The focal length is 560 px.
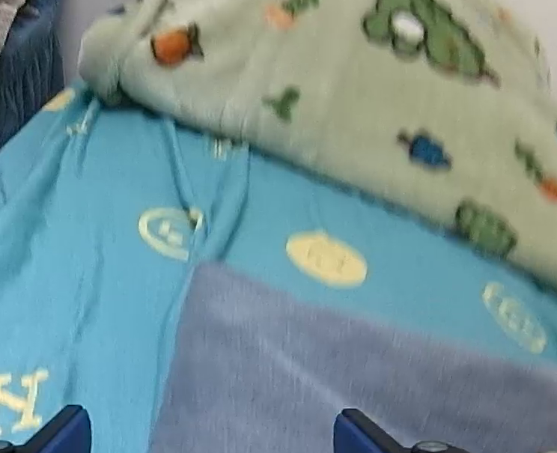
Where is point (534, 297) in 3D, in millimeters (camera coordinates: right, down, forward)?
(257, 64, 513)

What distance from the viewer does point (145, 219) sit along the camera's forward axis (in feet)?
1.401

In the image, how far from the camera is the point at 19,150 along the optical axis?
511 mm

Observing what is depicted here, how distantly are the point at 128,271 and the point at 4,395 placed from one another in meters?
0.131

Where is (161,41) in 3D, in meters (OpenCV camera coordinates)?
(-0.120, -0.199, 0.562)

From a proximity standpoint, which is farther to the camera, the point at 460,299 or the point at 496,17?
the point at 496,17

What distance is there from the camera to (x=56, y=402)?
0.252m

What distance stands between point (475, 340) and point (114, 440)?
287 mm

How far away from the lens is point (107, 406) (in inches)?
10.41

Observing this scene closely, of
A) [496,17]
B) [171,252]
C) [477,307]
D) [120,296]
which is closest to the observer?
[120,296]

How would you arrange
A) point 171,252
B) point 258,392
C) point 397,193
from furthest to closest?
point 397,193, point 171,252, point 258,392

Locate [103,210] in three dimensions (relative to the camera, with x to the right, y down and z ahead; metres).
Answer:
(-0.136, -0.014, 0.420)

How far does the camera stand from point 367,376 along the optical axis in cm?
24.1

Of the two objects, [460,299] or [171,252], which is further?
[460,299]

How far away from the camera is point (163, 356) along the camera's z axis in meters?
0.301

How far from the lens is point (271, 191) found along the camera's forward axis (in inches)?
20.39

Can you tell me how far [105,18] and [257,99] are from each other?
19.0cm

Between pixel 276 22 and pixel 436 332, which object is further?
pixel 276 22

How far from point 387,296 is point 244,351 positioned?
0.708 ft

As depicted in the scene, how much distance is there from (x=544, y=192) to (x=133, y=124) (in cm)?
45.7

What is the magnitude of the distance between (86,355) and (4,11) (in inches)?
24.10

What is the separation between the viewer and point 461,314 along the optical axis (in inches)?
17.19

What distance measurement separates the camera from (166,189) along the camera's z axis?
47.6 centimetres
